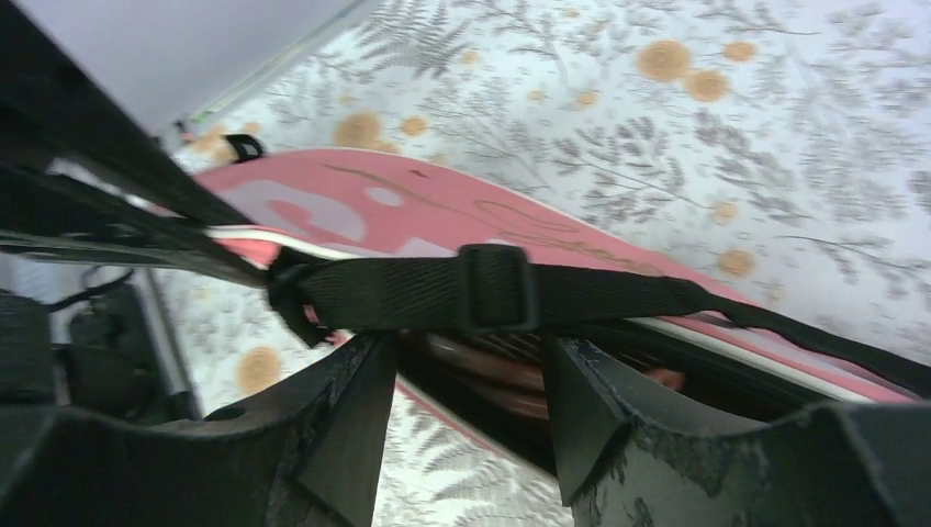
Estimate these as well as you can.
Distance from the claw tips to the strap at <494, 288> is estimated at 1.6 in.
